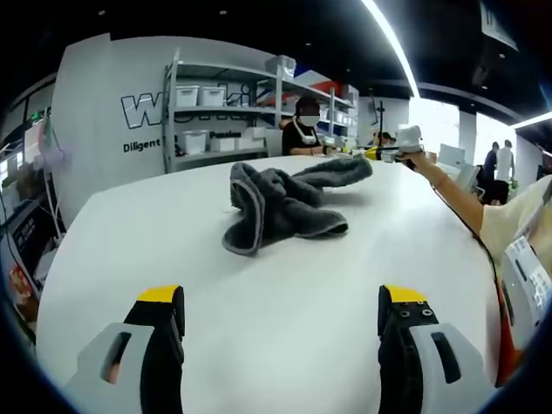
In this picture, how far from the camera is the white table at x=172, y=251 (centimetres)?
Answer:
25.5
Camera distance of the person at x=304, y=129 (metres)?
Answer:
1.601
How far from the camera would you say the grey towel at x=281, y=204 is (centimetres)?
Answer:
29.8
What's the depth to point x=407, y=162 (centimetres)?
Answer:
43.0
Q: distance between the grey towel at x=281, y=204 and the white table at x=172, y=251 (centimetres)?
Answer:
19.4
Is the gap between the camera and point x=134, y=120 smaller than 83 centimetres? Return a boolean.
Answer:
False
